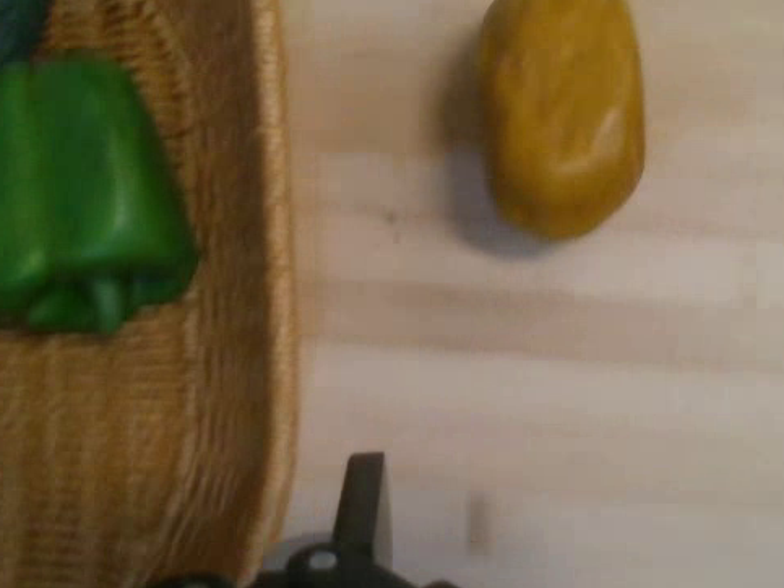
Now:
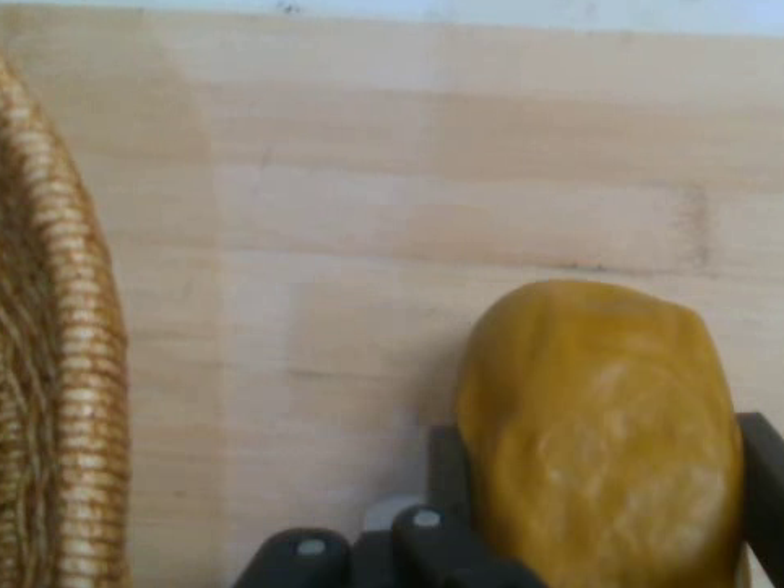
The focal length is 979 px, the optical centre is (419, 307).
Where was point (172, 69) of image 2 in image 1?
out of view
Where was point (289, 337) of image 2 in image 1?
[356, 30]
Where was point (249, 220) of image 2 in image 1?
out of view
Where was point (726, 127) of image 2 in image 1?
out of view
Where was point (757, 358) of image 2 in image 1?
[662, 40]
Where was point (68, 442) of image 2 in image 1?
[257, 46]
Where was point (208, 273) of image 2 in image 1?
out of view
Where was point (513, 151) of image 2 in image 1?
out of view
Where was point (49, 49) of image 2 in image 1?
out of view
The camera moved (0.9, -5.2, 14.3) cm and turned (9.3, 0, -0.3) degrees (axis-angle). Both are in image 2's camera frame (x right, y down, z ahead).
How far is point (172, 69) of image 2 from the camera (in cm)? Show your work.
Same point in image 1: out of view, so can't triangulate
Depth ≈ 27.3 cm
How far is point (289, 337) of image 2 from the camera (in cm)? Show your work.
Same point in image 1: (356, 30)
Lens distortion: small
With the camera's turn undone = (356, 30) rotated by (-9.3, 0, 0.3) degrees = (359, 195)
Disparity in y = 195 - 337 = -142 px
Pixels from centre = 195 - 307 = -112 px
Depth = (focal length * move down - pixels from centre * move ahead) / disparity = (979 * (-5.2) - (-112) * 14.3) / (-142) = (-5090.8 - (-1601.6)) / (-142) = -3489.2 / (-142) = 24.6 cm
